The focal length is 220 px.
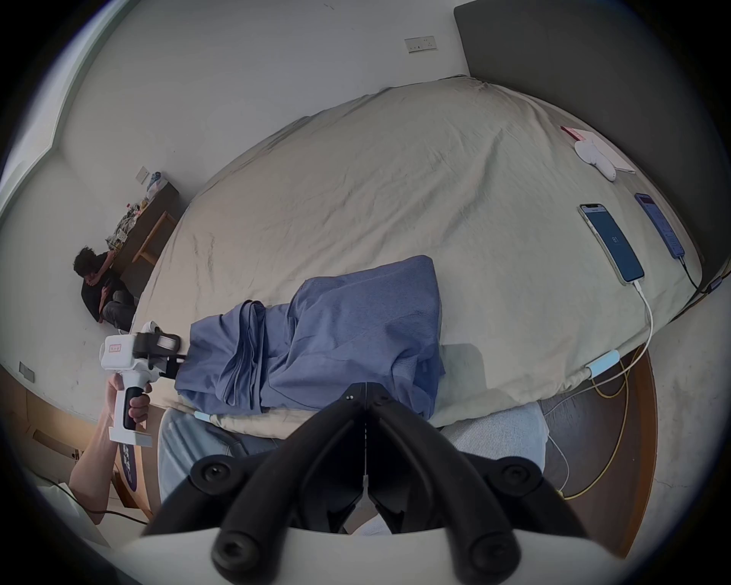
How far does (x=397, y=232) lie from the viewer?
0.297m

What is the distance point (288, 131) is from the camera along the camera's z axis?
35.42 inches

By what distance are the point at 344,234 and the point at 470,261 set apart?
0.623 ft

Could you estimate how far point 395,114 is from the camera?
0.564m

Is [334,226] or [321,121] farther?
[321,121]

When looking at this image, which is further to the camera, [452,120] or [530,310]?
[452,120]

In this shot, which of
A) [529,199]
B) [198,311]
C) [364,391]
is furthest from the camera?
[198,311]

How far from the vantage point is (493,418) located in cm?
15.3

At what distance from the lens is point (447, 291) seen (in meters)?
0.232

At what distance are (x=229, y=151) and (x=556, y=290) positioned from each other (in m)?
1.728

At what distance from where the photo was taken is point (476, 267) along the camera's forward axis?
23.4 cm

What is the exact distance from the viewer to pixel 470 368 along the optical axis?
0.612ft

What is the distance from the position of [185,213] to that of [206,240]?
781 mm

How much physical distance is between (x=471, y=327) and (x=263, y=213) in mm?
502

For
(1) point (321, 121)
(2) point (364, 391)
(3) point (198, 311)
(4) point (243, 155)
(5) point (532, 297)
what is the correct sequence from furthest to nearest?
(4) point (243, 155)
(1) point (321, 121)
(3) point (198, 311)
(5) point (532, 297)
(2) point (364, 391)

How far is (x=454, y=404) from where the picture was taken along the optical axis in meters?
0.171

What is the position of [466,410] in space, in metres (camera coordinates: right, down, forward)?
(0.090, 0.105, 0.162)

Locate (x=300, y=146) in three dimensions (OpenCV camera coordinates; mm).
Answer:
(-248, -554, 675)

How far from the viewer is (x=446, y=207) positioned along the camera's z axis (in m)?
0.291

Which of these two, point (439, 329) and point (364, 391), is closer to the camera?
point (364, 391)

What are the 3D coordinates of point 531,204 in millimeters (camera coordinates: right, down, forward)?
(251, -134, 247)

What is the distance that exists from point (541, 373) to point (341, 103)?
4.735 ft

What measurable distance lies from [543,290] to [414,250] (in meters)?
0.169
